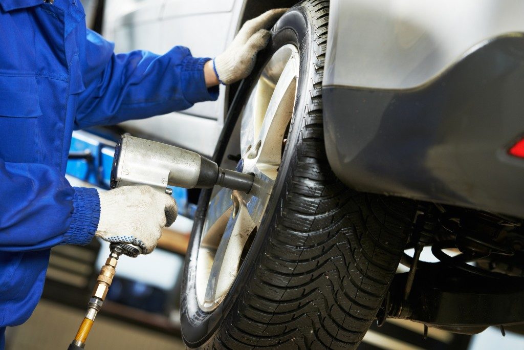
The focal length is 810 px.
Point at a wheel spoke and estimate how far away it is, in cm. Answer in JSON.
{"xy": [277, 121], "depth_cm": 121.4}
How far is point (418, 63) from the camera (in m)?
0.862
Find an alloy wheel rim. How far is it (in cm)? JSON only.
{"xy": [258, 161], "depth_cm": 124.3}
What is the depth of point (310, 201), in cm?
102.1
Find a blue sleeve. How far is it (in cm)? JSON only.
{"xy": [137, 84], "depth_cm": 157.4}
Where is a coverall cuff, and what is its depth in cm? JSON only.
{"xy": [84, 216], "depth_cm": 119.7}
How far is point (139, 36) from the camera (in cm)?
189.2
